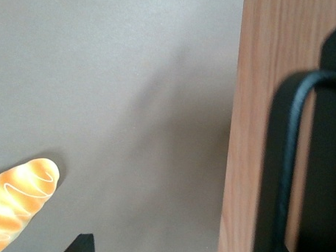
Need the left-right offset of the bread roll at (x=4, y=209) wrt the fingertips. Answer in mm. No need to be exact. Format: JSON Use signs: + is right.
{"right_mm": -177}

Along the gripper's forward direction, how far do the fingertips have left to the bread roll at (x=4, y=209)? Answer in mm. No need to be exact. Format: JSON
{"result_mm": 110}

